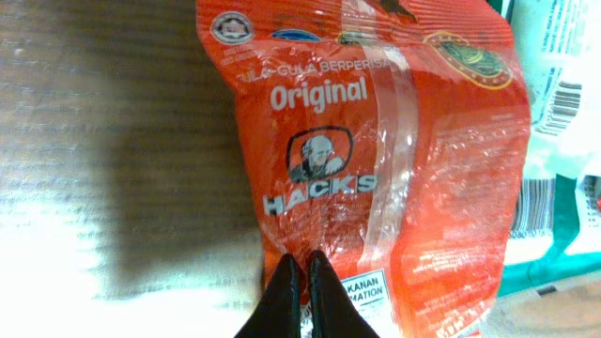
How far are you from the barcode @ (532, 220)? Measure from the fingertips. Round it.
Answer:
14 centimeters.
